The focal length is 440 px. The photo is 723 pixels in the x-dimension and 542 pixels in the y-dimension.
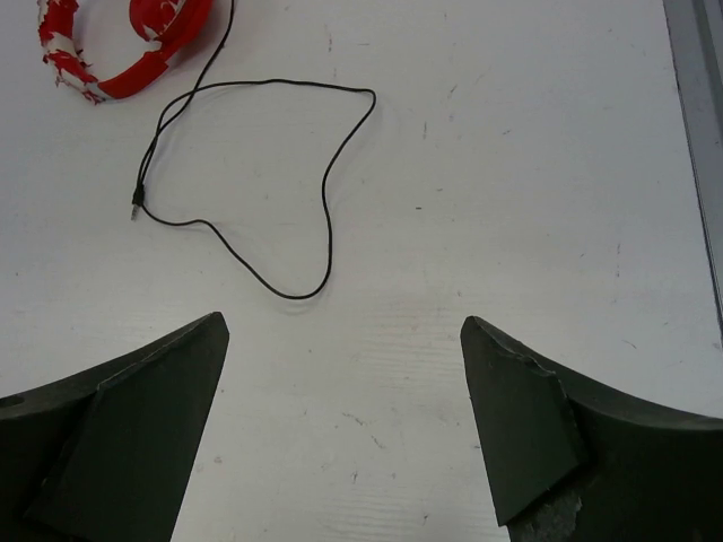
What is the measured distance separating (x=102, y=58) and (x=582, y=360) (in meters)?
0.535

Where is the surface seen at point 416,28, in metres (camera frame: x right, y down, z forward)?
(0.048, -0.219, 0.386)

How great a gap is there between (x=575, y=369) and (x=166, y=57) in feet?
1.448

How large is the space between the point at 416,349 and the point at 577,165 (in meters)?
0.178

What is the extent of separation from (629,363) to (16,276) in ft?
1.652

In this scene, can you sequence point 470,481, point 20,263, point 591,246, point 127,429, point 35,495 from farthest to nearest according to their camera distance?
point 20,263 > point 591,246 > point 470,481 > point 127,429 > point 35,495

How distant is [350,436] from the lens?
298 mm

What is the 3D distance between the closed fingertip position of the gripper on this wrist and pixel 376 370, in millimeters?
166

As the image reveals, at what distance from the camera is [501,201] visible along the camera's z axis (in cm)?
32.4

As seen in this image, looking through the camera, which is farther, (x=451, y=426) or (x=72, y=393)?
(x=451, y=426)

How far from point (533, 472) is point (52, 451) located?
87mm

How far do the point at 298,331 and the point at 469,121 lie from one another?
21.1 cm

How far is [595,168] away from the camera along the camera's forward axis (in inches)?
12.48

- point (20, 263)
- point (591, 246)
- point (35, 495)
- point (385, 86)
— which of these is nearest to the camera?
point (35, 495)

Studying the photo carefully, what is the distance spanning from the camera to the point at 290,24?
0.418 metres

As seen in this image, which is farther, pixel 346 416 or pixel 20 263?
pixel 20 263

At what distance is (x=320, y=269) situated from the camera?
33.9 centimetres

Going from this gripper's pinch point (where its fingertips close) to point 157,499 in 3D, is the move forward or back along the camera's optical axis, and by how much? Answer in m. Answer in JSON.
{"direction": "back", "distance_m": 0.049}

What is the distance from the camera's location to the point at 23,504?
0.063 meters

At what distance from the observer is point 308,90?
39.1 cm

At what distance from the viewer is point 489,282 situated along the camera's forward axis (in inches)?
12.17

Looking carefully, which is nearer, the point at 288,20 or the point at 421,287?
the point at 421,287

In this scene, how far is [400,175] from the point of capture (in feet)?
1.141

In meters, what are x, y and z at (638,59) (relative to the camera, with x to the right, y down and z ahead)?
(0.212, -0.167, 0.335)

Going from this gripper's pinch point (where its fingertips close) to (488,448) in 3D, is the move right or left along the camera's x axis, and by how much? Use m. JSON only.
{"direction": "right", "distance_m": 0.041}

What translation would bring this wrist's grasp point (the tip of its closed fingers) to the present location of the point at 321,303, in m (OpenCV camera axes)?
(-0.024, 0.002, 0.181)

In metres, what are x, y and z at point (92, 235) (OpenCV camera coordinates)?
(-0.243, -0.038, 0.395)
